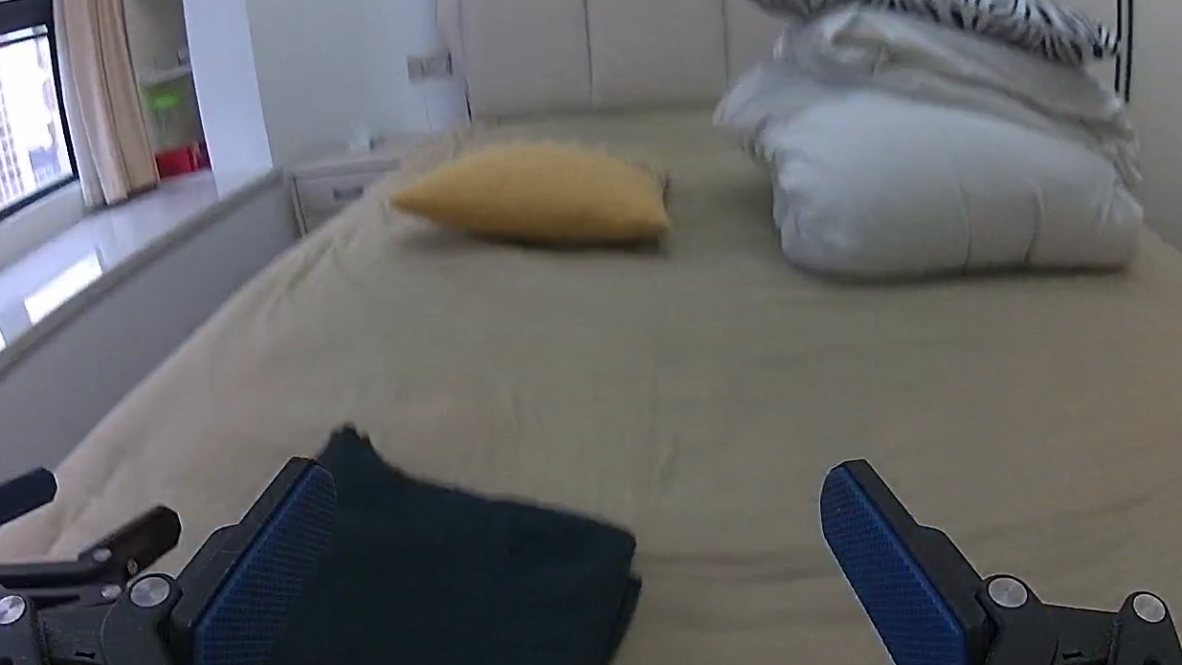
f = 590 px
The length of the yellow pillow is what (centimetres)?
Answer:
43.3 centimetres.
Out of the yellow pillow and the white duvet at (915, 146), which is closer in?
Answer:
The white duvet.
